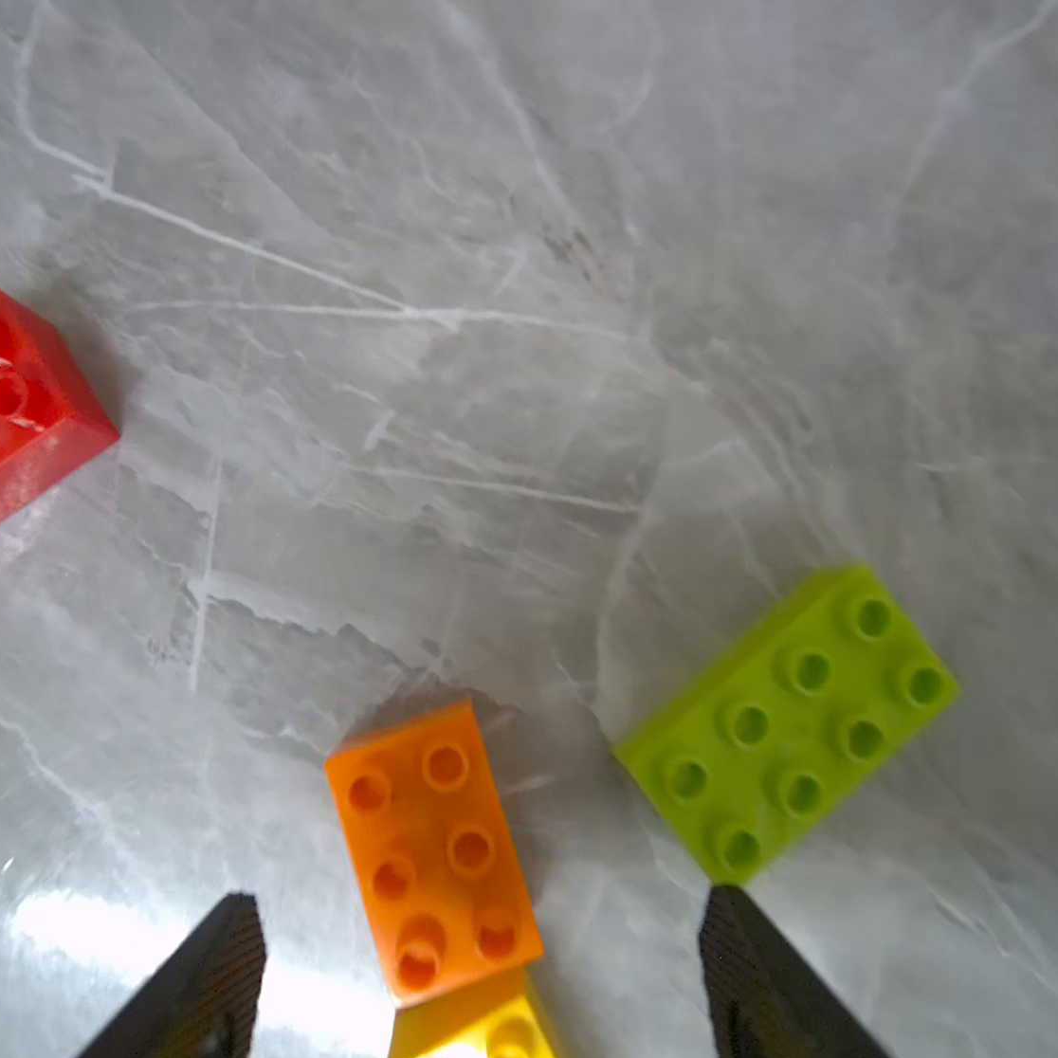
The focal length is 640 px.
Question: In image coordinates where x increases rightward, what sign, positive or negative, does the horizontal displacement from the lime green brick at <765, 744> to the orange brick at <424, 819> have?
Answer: negative

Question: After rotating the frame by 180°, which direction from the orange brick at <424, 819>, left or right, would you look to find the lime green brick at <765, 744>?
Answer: left

